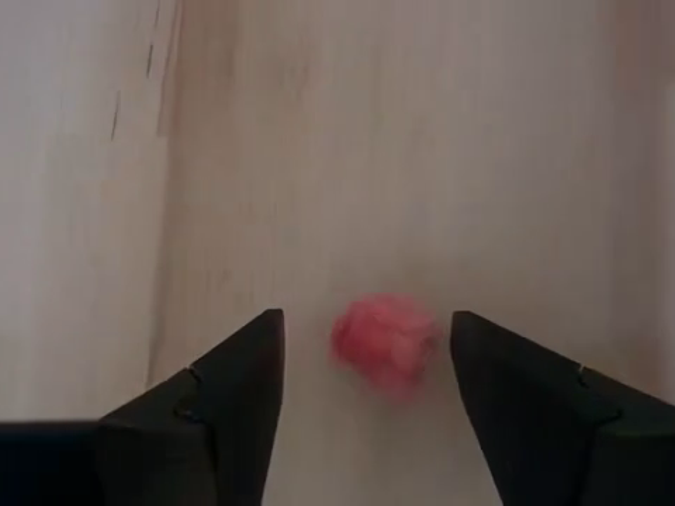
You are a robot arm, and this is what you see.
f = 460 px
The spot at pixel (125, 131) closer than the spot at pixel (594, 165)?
No.
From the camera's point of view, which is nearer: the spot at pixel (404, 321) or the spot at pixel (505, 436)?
The spot at pixel (505, 436).
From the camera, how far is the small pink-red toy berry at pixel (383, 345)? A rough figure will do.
12 centimetres.
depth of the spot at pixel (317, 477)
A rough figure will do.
13 centimetres.
